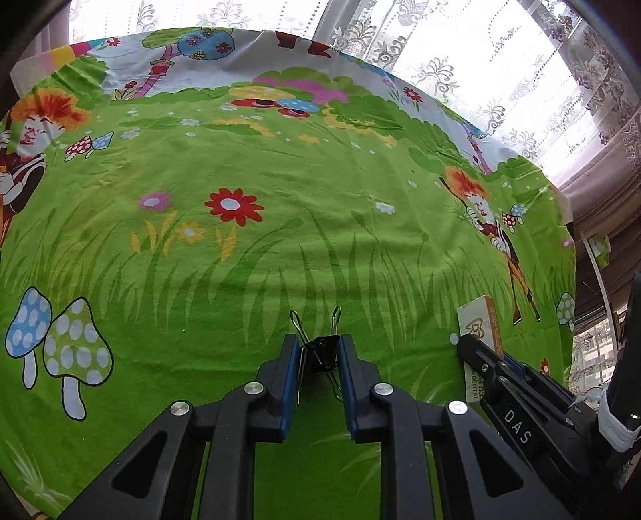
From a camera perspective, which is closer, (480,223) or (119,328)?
(119,328)

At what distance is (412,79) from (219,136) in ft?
1.497

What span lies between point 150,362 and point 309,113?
298 mm

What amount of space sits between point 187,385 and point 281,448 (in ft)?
0.185

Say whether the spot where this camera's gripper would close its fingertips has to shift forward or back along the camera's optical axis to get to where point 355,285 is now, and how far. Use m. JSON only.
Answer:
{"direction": "forward", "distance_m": 0.028}

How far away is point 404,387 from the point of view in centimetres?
13.8

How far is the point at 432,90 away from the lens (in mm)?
389

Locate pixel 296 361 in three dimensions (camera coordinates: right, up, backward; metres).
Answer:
(-0.009, -0.037, -0.104)

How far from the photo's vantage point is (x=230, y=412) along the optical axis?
0.216ft

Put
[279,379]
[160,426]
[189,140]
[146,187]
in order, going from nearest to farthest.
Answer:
1. [160,426]
2. [279,379]
3. [146,187]
4. [189,140]

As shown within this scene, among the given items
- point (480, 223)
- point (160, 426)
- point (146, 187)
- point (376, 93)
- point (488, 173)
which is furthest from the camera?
point (488, 173)

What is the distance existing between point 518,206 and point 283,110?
0.407 m

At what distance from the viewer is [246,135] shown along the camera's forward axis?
198 mm

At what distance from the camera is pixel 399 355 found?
5.77 inches

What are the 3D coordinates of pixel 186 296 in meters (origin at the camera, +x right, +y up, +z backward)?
(-0.070, -0.011, -0.121)

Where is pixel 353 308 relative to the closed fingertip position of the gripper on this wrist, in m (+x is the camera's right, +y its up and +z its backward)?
(0.024, 0.015, -0.021)

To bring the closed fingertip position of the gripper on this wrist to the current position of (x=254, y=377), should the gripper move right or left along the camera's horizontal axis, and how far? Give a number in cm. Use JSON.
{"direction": "left", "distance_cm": 3.1}

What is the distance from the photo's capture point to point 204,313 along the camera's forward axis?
12.1 centimetres

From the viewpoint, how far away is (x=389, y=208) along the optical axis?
20.9 cm

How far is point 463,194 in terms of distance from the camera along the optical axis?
0.293m

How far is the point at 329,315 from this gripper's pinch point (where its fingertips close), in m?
0.020

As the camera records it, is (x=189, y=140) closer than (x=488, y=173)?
Yes

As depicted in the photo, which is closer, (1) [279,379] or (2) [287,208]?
(1) [279,379]

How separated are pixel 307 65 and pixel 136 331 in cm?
42.8

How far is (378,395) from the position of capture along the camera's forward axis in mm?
74

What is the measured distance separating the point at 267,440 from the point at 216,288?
0.288ft

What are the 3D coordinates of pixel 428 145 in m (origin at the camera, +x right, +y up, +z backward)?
(0.176, 0.207, -0.321)
